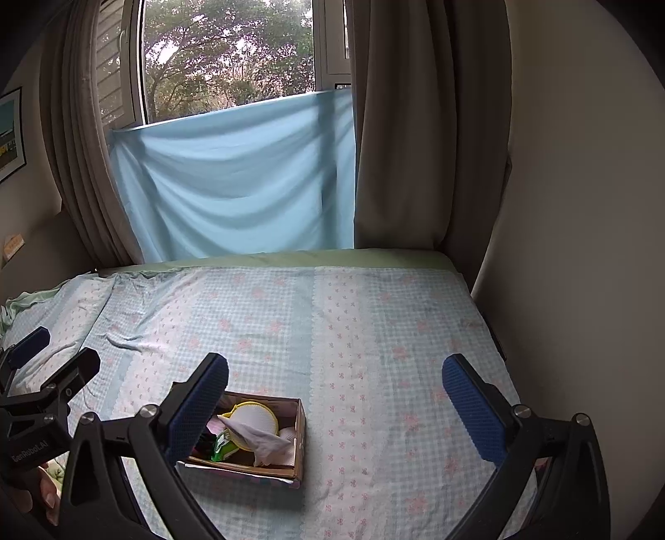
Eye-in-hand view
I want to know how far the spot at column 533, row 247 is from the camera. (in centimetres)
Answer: It's roughly 63.4 cm from the lens.
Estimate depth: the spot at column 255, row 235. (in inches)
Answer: Approximately 48.2 in.
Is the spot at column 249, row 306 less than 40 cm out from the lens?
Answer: no
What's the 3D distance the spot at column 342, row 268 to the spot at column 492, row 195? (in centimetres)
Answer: My estimate is 64.6 cm.
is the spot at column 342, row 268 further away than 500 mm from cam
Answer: yes
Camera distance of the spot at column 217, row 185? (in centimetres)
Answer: The camera is 104.1 cm from the spot at column 217, row 185.
